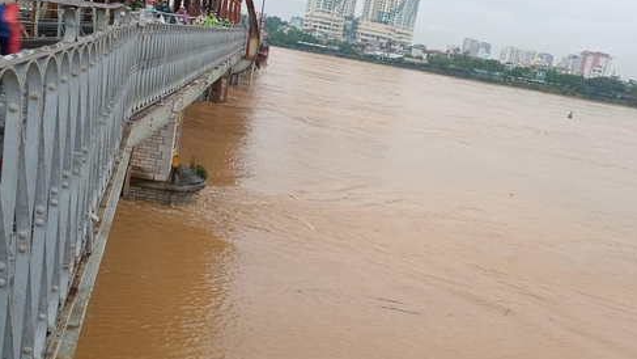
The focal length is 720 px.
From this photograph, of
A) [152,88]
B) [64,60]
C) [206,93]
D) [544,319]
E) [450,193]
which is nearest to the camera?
[64,60]

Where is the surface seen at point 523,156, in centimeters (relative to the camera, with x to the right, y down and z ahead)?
(1025, -115, 3661)

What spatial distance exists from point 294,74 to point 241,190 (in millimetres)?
54171

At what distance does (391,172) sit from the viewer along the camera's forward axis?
24.8 m

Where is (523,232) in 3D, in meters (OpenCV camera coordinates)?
(5.52, 1.42, 19.77)

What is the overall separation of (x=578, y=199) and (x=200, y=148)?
1399 centimetres

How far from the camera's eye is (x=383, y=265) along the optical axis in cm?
1453

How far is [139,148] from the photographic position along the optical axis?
14528 mm

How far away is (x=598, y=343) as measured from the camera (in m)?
12.7

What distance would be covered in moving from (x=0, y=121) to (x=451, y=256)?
538 inches

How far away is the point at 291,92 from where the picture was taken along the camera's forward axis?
49.0 m

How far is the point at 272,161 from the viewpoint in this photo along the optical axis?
22.5 m

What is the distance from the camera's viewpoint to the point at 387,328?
37.6ft

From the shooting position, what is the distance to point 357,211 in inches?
720

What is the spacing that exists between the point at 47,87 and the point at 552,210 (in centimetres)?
2275

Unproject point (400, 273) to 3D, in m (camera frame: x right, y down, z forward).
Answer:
(1.61, 1.83, 14.30)

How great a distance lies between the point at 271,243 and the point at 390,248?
2.87 meters

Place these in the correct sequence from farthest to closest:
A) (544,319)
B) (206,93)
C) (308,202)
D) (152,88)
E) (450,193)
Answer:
(206,93) > (450,193) > (308,202) > (544,319) > (152,88)

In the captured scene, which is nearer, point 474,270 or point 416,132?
point 474,270

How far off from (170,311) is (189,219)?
4221 millimetres

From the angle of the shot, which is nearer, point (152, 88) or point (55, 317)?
point (55, 317)

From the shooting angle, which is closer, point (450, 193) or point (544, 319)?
point (544, 319)

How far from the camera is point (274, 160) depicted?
22.8 m
